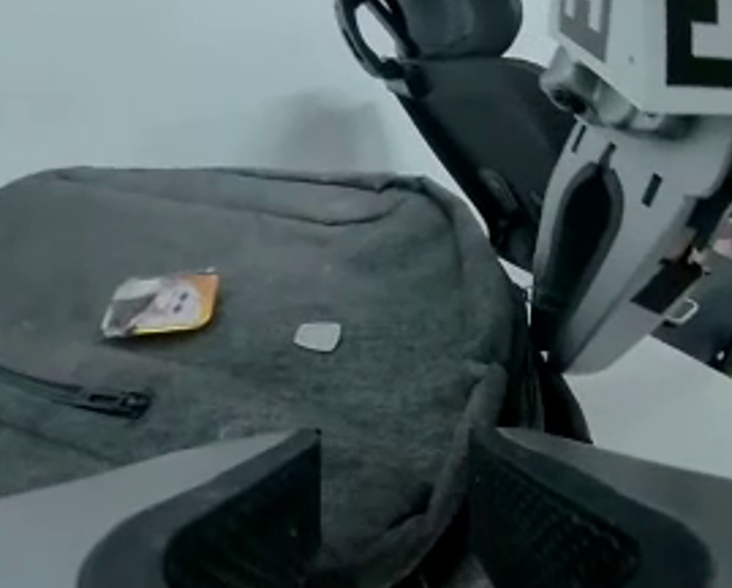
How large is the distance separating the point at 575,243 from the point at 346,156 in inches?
26.75

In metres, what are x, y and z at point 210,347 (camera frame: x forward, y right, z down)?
(0.160, -0.061, 0.022)

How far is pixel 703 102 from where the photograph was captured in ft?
0.26

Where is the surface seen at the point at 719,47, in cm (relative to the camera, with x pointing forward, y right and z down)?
(7.2, 9.1, -6.1)

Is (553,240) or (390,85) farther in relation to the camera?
(390,85)

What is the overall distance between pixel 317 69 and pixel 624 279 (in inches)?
27.91

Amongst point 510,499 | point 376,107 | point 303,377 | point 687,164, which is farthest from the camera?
point 376,107

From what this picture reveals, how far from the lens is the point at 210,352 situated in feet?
0.52

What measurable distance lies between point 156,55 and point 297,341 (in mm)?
621

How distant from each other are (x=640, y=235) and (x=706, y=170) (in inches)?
1.37

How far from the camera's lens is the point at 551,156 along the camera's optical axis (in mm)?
377

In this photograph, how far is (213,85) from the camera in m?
0.61

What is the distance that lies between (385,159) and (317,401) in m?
0.77

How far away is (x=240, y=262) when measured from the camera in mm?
191

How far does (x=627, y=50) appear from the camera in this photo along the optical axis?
0.09 metres

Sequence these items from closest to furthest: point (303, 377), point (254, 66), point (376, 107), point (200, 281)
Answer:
1. point (303, 377)
2. point (200, 281)
3. point (254, 66)
4. point (376, 107)

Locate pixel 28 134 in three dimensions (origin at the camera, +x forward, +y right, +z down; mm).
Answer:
(497, -513, -219)

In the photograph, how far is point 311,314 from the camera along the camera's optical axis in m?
0.17

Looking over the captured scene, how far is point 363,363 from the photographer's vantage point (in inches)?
5.91

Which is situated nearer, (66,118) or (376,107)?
(66,118)

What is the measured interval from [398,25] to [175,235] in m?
0.40

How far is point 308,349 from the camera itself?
0.16 m

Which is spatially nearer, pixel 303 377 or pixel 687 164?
pixel 687 164
